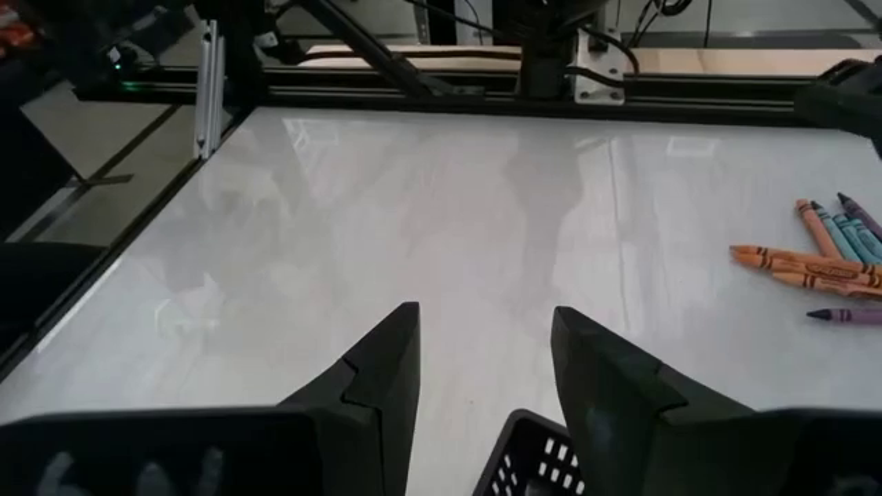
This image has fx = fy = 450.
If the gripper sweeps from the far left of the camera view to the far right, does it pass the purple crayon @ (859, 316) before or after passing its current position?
after

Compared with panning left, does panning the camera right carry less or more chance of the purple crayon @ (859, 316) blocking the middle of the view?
more

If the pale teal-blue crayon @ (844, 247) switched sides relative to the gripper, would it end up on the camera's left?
yes

